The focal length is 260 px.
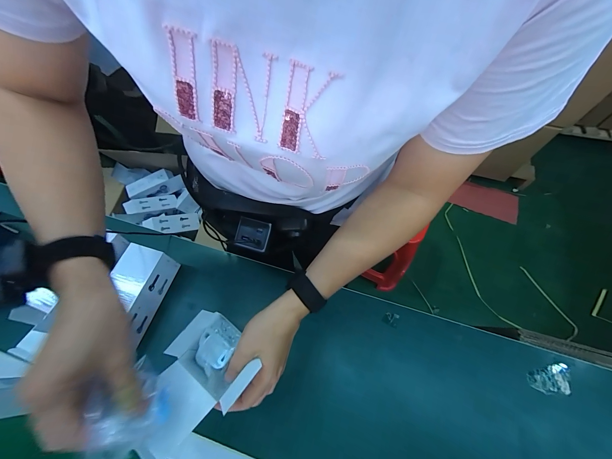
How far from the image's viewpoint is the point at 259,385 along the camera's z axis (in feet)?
0.978

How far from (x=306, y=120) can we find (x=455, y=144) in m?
0.141

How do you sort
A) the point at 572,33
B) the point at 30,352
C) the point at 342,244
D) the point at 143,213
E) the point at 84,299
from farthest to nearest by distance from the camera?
1. the point at 143,213
2. the point at 30,352
3. the point at 342,244
4. the point at 84,299
5. the point at 572,33

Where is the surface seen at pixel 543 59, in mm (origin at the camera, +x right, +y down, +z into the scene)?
(144, -103, 157)

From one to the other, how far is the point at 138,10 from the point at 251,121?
82 mm

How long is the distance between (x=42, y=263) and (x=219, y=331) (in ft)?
0.621

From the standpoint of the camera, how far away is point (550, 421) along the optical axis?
425 millimetres

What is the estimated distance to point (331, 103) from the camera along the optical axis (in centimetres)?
16.1

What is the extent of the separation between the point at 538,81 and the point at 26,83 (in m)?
0.431

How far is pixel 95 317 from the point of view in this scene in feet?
0.715

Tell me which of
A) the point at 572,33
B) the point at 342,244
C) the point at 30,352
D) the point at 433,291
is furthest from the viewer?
the point at 433,291

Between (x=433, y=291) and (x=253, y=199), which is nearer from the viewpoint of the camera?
(x=253, y=199)

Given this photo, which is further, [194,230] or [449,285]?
[449,285]

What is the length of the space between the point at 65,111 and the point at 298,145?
0.270 m

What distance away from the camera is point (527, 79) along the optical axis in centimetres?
17.0

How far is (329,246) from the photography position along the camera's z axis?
1.151 feet

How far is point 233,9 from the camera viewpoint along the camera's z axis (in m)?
0.147

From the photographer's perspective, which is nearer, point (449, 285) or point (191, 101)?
point (191, 101)

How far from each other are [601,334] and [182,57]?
201.9 cm

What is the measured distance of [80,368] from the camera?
0.203 meters

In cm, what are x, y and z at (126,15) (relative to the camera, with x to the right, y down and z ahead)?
(-10.4, -12.4, 15.1)

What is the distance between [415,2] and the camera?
0.129m

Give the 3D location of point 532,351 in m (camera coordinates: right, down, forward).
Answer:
(0.412, 0.222, 0.473)
